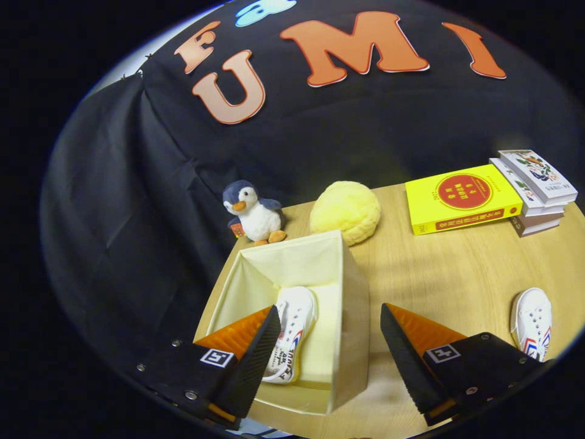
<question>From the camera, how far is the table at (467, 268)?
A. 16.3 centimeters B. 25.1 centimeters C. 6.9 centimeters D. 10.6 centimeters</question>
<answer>B.</answer>
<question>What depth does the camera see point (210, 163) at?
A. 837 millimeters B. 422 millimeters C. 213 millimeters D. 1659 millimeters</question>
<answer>A.</answer>
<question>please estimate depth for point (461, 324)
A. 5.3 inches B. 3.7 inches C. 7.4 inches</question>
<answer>C.</answer>
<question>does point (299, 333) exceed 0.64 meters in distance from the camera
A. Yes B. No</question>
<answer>B.</answer>
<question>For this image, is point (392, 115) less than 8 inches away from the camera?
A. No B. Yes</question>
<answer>A.</answer>
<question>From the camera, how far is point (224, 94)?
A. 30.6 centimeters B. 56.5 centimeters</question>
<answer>B.</answer>
